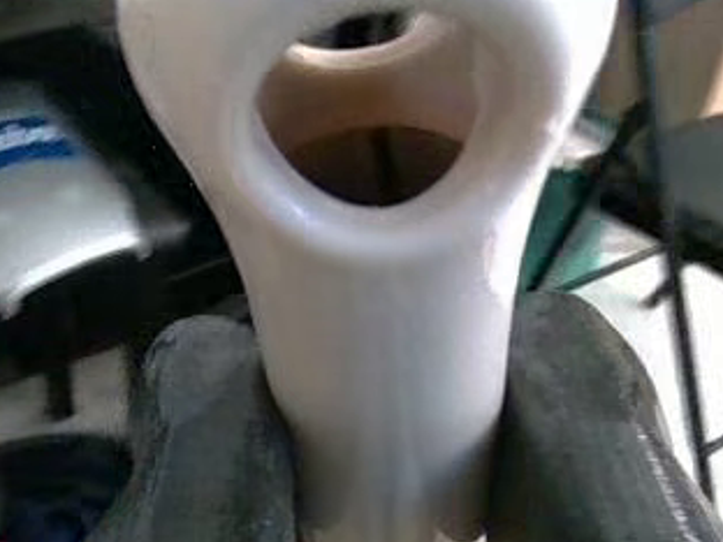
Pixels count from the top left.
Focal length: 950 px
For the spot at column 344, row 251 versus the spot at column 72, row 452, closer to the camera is the spot at column 344, row 251.
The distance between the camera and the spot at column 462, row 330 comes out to 0.072 metres.
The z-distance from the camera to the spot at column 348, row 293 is 0.068 metres.
